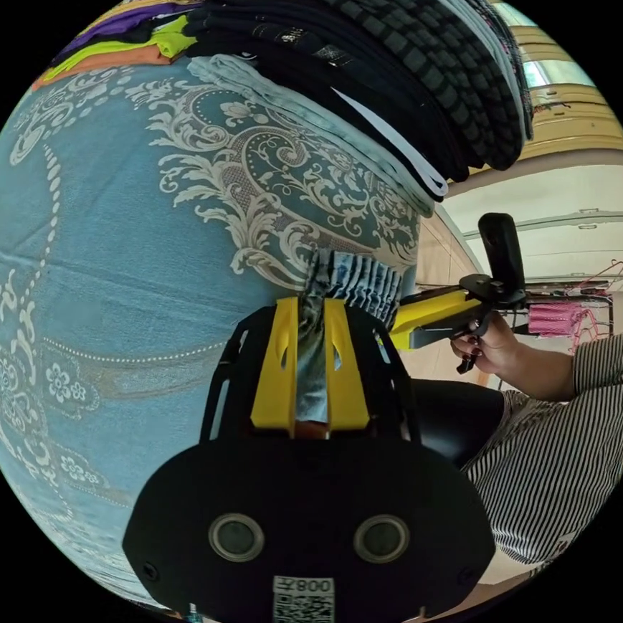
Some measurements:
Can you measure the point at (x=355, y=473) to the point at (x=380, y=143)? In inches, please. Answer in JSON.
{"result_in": 11.7}
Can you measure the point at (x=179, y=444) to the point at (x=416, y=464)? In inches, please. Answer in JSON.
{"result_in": 7.0}
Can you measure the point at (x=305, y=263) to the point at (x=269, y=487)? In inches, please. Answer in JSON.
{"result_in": 6.6}
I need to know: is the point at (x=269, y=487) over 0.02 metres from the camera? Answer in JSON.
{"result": true}
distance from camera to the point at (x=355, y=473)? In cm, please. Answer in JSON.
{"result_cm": 4.4}
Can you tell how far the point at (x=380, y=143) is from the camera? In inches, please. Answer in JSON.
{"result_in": 7.5}
